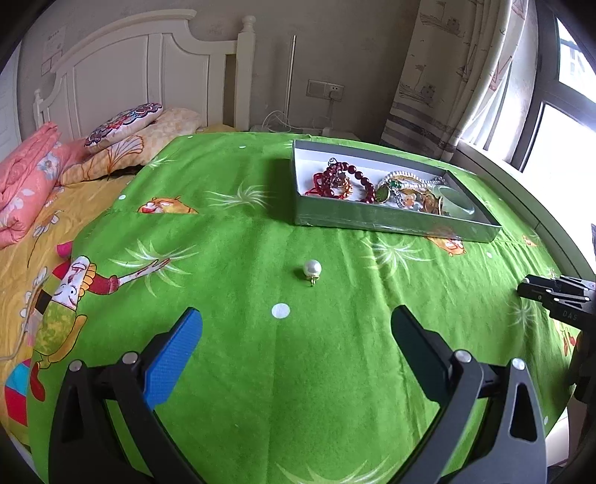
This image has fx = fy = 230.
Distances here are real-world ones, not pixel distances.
Prompt: Please determine how far apart point 404,361 and point 281,225 are. Reply in plain English.
Response: 160 millimeters or so.

Prompt: How far off is point 269,172 from whoever took this picture? Reply in plain English.
Response: I'd estimate 296 millimeters.

Prompt: I'd like the distance from the camera to point 281,225. Reply in plain English.
Response: Close to 219 millimeters.

Prompt: Guess how far point 438,217 is from the lens. Reply in plain English.
Response: Approximately 216 millimeters.

Prompt: How far back from the lens is point 321,381? Reply in plain English.
Response: I'd estimate 120 millimeters.

Prompt: Please report how much more distance separates the camera from point 117,240 than from point 404,361. Reply in plain English.
Response: 43 millimeters behind.

Prompt: Report the point-to-point distance between point 438,217 and point 321,381. Reply in plain English.
Response: I'd say 203 millimeters.

Prompt: What's the depth of point 228,286 in this frame? Reply in plain English.
Response: I'd say 163 millimeters.

